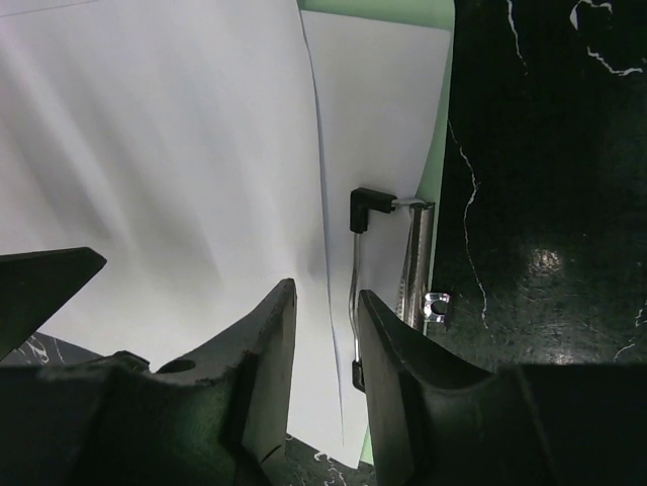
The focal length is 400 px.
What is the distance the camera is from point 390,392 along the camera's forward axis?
79 mm

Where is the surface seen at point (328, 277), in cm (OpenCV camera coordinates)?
(0.0, 1.3, 16.4)

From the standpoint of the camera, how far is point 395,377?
0.239 feet

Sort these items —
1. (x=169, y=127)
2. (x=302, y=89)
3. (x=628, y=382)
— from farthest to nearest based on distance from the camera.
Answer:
(x=169, y=127) → (x=302, y=89) → (x=628, y=382)

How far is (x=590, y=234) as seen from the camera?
11.6cm

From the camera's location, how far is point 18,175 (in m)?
0.229

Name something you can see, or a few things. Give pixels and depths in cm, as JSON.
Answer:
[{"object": "small black clip", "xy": [369, 203], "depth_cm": 13.5}]

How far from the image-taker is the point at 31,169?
221 millimetres

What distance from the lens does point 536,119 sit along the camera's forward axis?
0.357ft

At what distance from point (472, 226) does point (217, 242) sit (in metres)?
0.111

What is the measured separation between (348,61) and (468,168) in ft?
0.163

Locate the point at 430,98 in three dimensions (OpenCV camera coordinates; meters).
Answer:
(0.030, -0.044, 0.116)

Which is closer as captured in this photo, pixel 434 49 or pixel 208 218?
pixel 434 49

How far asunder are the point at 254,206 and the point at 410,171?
0.068m

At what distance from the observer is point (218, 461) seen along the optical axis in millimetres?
63

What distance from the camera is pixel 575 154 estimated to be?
109 millimetres

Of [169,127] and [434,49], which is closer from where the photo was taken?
[434,49]

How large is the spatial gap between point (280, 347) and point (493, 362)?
8.7 cm
